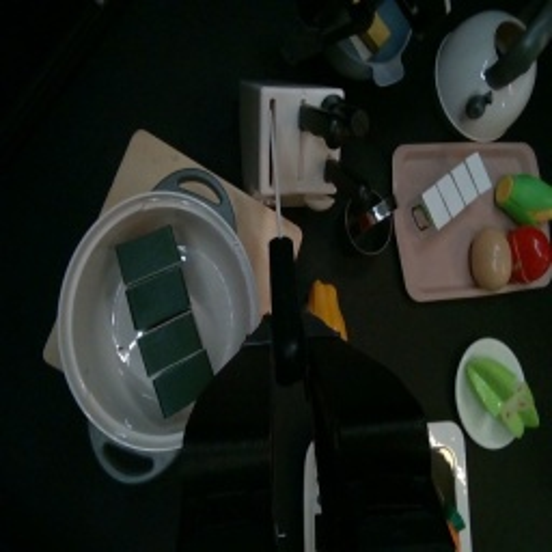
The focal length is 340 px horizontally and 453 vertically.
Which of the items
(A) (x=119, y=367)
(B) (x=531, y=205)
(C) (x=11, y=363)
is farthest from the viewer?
(B) (x=531, y=205)

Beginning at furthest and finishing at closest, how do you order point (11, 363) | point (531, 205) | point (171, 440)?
point (531, 205) → point (11, 363) → point (171, 440)

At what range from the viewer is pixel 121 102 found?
1.189 ft

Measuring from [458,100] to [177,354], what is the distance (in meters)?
0.395

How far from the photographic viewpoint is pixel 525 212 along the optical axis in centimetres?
40.8

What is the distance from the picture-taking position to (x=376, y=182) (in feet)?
1.343

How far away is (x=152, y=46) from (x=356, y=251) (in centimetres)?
28.4

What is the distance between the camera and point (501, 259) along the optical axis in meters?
0.390

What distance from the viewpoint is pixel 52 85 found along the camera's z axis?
1.125 feet

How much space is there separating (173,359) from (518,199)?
0.424 metres

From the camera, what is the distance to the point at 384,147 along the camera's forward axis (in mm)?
415

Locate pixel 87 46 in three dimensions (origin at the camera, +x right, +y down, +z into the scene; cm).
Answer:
(-20.0, -18.5, 35.3)

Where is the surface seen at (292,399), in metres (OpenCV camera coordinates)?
(0.016, 0.098, 0.365)

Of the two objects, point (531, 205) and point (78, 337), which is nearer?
point (78, 337)

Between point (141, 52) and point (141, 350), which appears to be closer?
point (141, 350)

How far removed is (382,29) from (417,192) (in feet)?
0.490

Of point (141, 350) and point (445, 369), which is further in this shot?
point (445, 369)

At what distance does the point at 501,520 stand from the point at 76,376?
0.467 meters

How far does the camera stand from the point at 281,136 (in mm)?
263

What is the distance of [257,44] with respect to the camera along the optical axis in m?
0.396

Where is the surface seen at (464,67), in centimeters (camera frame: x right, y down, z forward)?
(22.1, -18.7, 39.4)

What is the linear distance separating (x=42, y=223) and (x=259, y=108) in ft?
0.801

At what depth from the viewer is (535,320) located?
430 millimetres
